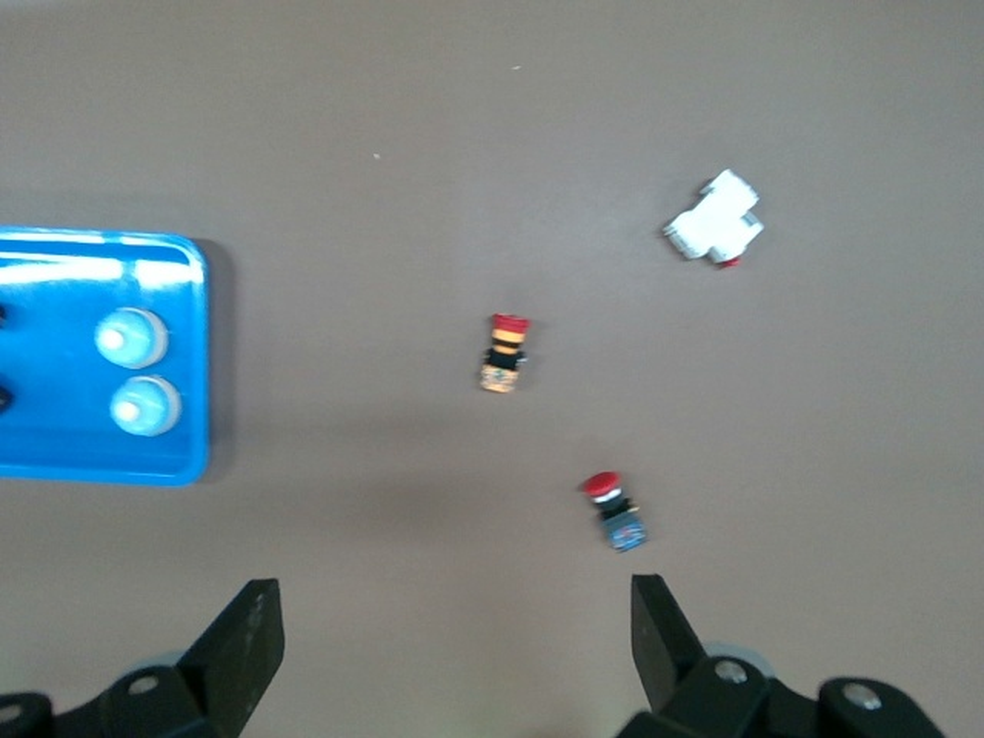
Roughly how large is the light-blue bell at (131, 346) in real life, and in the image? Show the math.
Physical span ≈ 6.2 cm
Edge pixels: (131, 308), (131, 368)
Apparent span = 368 - 308 = 60 px
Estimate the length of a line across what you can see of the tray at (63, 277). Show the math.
Physical span ≈ 26.0 cm
Edge pixels: (104, 232), (104, 482)
Apparent span = 482 - 232 = 250 px
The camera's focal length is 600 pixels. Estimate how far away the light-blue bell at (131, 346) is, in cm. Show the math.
Depth = focal length × physical span / apparent span = 600 × 6.2 / 60 = 62.0 cm
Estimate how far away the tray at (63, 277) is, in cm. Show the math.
Depth = focal length × physical span / apparent span = 600 × 26.0 / 250 = 62.4 cm
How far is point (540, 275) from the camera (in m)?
0.617
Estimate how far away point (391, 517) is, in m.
0.650
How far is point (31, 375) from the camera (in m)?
0.647
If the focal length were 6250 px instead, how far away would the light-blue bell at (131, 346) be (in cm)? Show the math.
Depth = focal length × physical span / apparent span = 6250 × 6.2 / 60 = 645.8 cm
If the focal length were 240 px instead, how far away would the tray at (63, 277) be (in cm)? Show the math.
Depth = focal length × physical span / apparent span = 240 × 26.0 / 250 = 25.0 cm
